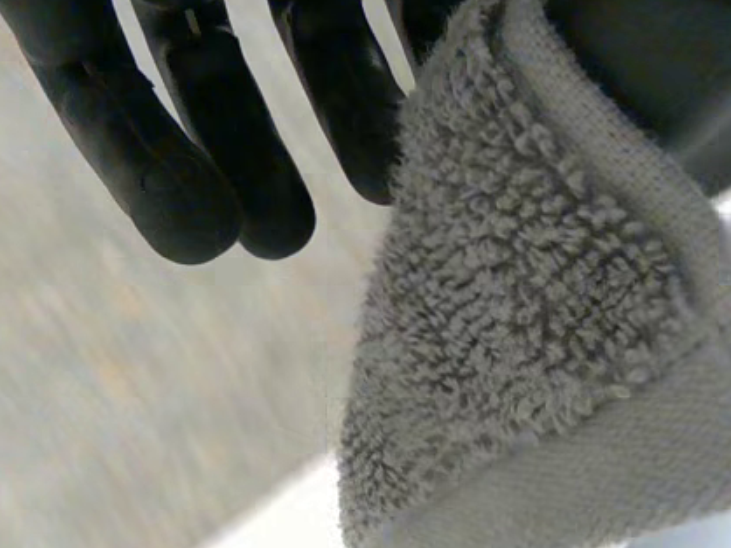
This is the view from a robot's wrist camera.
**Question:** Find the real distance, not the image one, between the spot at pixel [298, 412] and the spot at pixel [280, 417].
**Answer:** ~0.015 m.

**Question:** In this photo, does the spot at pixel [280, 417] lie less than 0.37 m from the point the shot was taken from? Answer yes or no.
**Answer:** No.

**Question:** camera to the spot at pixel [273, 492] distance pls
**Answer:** ~0.549 m.

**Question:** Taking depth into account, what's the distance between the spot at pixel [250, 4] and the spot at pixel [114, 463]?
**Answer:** ~0.355 m.

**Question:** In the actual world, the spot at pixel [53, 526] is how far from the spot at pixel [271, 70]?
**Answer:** ~0.370 m.

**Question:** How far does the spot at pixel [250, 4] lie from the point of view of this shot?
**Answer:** ~0.516 m.

